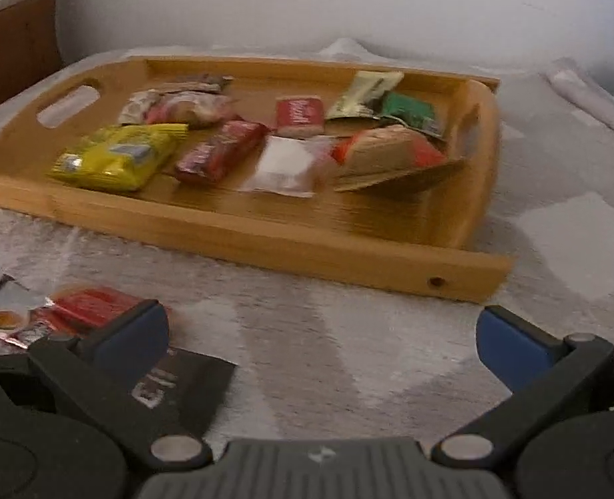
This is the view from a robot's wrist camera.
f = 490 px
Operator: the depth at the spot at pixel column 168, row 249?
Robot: Around 27.0cm.
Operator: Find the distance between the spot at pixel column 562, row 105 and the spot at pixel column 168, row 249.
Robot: Somewhere around 38.2cm.
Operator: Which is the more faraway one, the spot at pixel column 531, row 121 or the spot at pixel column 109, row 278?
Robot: Looks like the spot at pixel column 531, row 121.
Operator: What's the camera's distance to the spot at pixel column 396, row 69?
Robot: Approximately 41.0cm.
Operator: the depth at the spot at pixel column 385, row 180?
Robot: Maybe 24.3cm.
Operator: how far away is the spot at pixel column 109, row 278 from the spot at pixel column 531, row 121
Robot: Close to 35.2cm.
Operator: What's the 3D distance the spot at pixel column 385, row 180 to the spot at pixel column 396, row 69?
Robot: I get 21.0cm.
